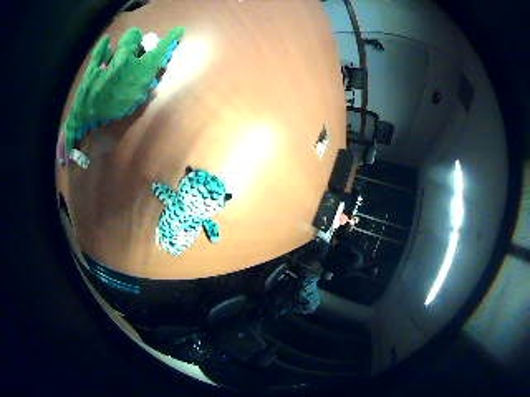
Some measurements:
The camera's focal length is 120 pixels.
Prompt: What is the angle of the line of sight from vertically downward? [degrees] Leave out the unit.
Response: 54

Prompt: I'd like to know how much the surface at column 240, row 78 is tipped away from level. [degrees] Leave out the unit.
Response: 0

